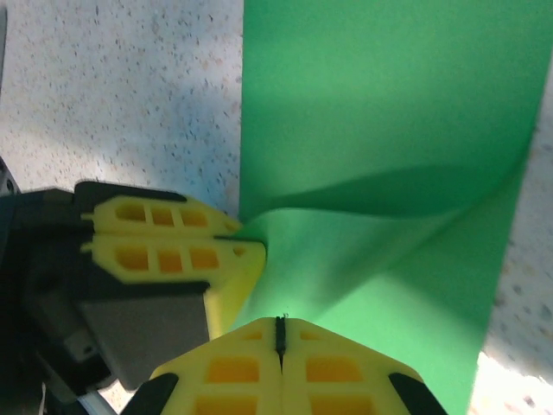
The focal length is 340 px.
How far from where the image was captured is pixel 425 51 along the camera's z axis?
93 millimetres

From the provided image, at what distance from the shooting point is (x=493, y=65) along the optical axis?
84mm

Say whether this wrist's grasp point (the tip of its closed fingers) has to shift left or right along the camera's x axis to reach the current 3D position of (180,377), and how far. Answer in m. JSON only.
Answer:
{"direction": "left", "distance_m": 0.020}

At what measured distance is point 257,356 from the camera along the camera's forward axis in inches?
2.77

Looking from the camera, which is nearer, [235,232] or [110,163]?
[235,232]

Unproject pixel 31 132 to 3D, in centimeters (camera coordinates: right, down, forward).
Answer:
(-22.7, -7.2, 30.8)

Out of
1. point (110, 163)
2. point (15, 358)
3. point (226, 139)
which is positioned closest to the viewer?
point (15, 358)

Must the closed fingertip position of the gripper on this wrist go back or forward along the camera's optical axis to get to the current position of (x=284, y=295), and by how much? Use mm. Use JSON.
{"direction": "forward", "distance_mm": 35}

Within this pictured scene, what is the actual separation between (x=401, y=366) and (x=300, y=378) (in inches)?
0.80

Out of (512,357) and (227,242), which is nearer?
(512,357)

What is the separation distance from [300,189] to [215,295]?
0.162ft

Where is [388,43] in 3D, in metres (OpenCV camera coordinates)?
(0.033, -0.050, 0.099)

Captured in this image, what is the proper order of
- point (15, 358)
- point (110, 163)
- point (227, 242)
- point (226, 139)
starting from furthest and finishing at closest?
point (110, 163) > point (226, 139) > point (227, 242) > point (15, 358)

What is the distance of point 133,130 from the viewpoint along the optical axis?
19.6 cm

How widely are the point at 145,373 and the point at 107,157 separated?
0.154 m

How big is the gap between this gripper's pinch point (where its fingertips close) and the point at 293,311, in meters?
0.035

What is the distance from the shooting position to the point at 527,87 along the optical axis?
0.081 m

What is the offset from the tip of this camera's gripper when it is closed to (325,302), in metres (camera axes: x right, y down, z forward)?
(0.016, -0.002, 0.028)

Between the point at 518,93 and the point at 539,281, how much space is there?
4.7 centimetres

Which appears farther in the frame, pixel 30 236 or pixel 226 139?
pixel 226 139

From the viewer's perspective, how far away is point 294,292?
0.126m

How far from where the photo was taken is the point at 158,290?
97mm

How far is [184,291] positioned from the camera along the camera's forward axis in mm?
100

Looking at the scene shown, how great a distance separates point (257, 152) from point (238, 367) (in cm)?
8.7

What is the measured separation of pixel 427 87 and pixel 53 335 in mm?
127

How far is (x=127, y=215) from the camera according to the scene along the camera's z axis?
0.402ft

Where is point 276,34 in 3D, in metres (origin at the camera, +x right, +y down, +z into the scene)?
(-0.001, -0.065, 0.124)
